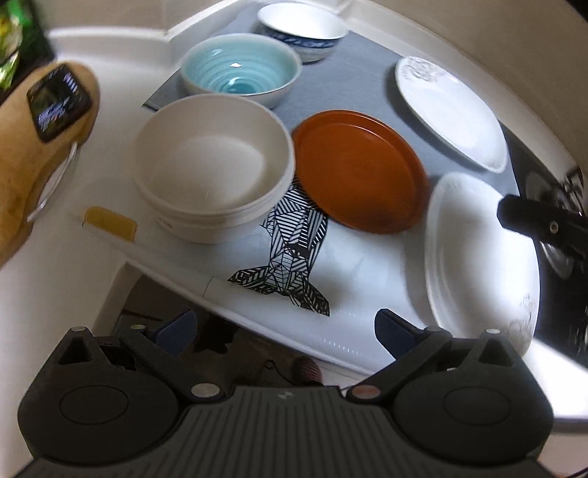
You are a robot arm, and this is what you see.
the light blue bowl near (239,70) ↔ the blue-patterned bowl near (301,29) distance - 5.6 inches
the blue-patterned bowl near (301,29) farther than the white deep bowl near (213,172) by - 4.8 inches
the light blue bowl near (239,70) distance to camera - 11.7 inches
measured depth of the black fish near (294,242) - 8.4 inches
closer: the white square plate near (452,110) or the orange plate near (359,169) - The orange plate
